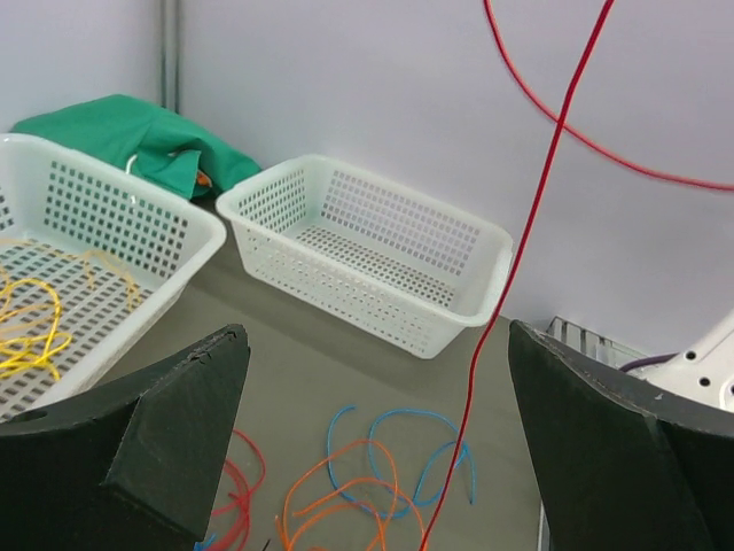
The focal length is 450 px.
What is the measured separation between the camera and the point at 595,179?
1.941 feet

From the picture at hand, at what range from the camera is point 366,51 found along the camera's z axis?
62.4cm

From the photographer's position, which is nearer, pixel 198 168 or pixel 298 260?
pixel 298 260

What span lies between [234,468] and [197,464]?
0.313 m

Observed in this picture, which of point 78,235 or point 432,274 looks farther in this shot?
point 432,274

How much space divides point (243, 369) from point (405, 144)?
0.577 m

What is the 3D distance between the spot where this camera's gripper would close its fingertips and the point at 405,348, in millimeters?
409

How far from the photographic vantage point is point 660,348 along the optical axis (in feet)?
2.202

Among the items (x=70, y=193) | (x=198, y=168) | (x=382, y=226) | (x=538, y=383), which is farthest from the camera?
(x=382, y=226)

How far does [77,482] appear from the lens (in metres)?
0.066

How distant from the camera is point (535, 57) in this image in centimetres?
55.6

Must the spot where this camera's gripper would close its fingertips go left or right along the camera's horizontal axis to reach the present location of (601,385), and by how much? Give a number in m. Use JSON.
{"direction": "right", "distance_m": 0.045}

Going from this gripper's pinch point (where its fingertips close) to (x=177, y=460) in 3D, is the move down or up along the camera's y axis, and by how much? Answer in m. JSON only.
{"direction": "down", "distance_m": 0.022}

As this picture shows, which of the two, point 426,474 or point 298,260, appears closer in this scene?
point 426,474

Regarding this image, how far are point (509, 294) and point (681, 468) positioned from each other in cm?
67.5

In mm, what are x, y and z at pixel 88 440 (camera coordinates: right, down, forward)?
(-44, 25, 69)

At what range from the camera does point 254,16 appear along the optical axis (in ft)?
2.151

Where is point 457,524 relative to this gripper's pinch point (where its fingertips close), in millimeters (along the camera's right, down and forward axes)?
(74, 202, 248)

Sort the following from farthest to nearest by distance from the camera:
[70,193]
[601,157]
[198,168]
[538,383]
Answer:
[198,168] > [601,157] > [70,193] > [538,383]

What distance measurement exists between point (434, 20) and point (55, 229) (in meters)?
0.529

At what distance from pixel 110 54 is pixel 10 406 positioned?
1.700 feet

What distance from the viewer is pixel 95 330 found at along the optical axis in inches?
17.51

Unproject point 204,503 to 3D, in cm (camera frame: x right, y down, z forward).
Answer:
(-4.3, 5.8, 11.3)

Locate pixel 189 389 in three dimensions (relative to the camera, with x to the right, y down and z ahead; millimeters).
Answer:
(-43, 27, 105)

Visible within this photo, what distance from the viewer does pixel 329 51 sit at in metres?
0.642

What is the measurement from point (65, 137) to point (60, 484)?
2.024 feet

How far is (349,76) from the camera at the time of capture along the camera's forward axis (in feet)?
2.133
